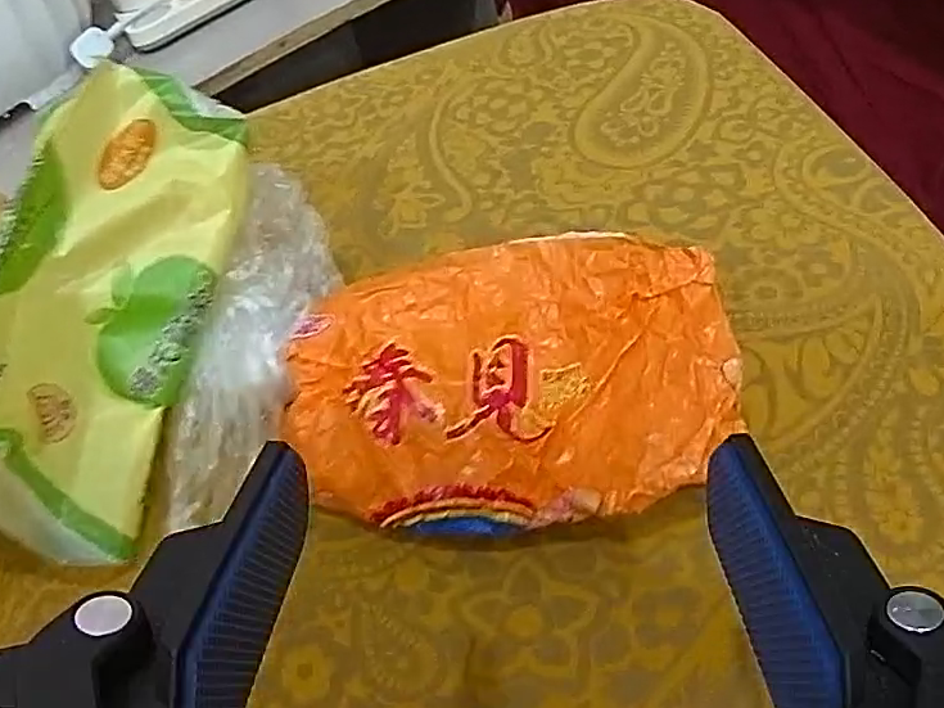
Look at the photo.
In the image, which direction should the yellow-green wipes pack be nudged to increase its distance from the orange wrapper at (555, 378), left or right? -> Left
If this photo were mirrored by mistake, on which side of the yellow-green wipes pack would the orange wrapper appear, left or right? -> Left
